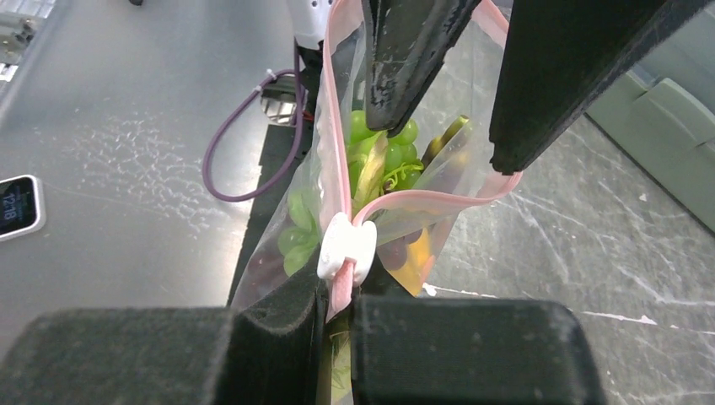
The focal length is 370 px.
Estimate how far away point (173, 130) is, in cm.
51.1
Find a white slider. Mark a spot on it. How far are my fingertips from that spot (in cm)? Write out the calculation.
Where the fingertips would meet: at (349, 247), depth ≈ 14.9 cm
White slider: at (348, 245), depth ≈ 8.6 cm
Ahead = object depth − fingertip depth = 8.6 − 14.9 = -6.3 cm
Right of the fingertips ≈ 0.2 cm
Down from the fingertips ≈ -0.8 cm
Total distance = √(ahead² + right² + down²) = √((-6.3)² + 0.2² + (-0.8)²) = 6.4 cm
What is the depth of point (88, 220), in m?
0.461
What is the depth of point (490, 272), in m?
0.482
